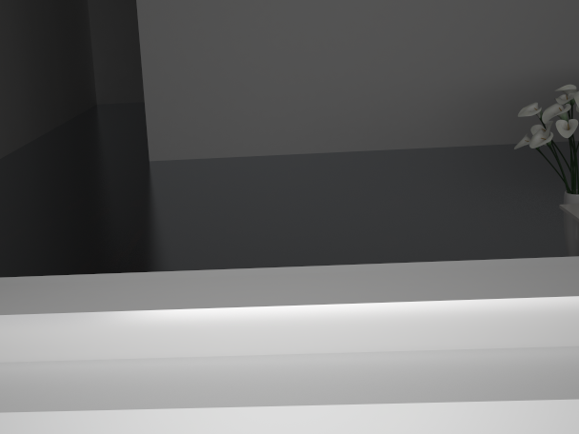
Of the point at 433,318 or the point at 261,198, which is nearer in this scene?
the point at 433,318

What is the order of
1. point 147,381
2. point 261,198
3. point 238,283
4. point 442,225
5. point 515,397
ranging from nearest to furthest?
point 515,397 < point 147,381 < point 238,283 < point 442,225 < point 261,198

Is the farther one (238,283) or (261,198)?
(261,198)

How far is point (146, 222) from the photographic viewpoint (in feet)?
16.2

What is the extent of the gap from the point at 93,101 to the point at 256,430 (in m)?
9.59

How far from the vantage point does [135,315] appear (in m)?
0.99

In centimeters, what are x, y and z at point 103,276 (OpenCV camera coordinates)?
(-29, 9, 130)

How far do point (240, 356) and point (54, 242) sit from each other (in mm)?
3817

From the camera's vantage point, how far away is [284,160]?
6.50m

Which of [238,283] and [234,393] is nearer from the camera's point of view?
[234,393]

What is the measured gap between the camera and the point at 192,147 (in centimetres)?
671

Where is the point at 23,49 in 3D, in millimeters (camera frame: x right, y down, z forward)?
(-2565, -1604, 7843)

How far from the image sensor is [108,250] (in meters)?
4.41

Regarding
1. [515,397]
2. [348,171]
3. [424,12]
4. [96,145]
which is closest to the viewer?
[515,397]

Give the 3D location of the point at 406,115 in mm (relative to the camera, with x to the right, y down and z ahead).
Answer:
(916, -801, 6619)

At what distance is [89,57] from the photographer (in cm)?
1029

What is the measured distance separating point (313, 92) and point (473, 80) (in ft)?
4.07

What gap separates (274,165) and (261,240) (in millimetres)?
1943

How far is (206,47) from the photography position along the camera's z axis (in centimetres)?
650

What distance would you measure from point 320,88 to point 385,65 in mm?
535

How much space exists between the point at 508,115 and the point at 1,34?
4.41 meters

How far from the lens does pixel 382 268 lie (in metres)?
1.28

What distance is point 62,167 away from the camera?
6.66 m
